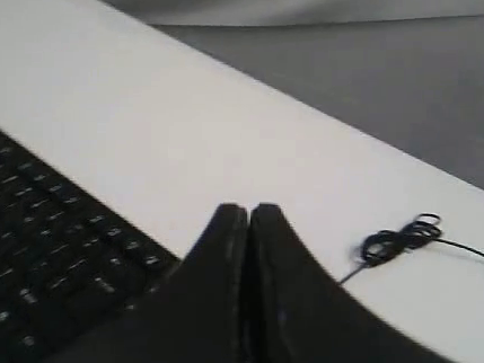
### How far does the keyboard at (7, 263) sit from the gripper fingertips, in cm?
29.3

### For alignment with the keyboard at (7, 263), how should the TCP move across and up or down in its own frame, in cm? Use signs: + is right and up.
[-15.0, -14.2]

